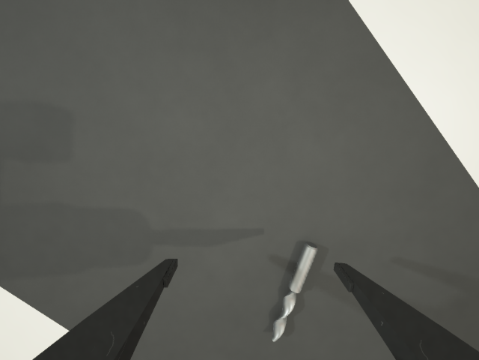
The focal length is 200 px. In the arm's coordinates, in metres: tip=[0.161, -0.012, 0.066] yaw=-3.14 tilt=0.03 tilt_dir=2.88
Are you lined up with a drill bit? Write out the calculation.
Drill bit: at (295, 287)
Where the gripper would land: (249, 226)
Error right in the picture: about 0.038 m
Error up in the picture: about -0.047 m
Picture right, in the arm's axes = (cos(yaw), sin(yaw)) = (cos(-3.14), sin(-3.14)) = (-1.000, -0.002)
Picture up, in the arm's axes = (-sin(yaw), cos(yaw)) = (0.002, -1.000)
Move = error right * picture right + error up * picture up = 0.038 * (-1.000, -0.002) + (-0.047) * (0.002, -1.000) = (-0.038, 0.047) m
Target = tip + move = (0.161, -0.012) + (-0.038, 0.047) = (0.123, 0.035) m
Distance to move = sqrt((-0.038)^2 + 0.047^2) = 0.060 m
Lined up (within 0.02 m)? 0.060 >= 0.02, so no
